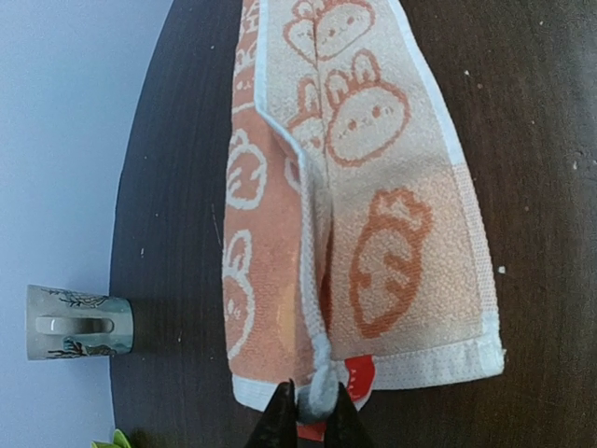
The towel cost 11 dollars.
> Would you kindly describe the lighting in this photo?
The lighting is fairly dim, with a cool bluish tint on the pale surface at the left.
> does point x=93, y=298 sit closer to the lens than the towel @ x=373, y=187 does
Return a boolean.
false
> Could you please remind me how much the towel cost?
11 dollars
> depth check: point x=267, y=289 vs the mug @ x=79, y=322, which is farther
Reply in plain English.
Between point x=267, y=289 and the mug @ x=79, y=322, the greater distance from the camera belongs to the mug @ x=79, y=322.
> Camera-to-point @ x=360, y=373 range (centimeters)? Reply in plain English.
The range from the camera to the point @ x=360, y=373 is 12.5 centimetres.
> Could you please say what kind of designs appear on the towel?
Cartoon bunnies and carrots
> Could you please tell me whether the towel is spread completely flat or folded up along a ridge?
Folded up along a ridge
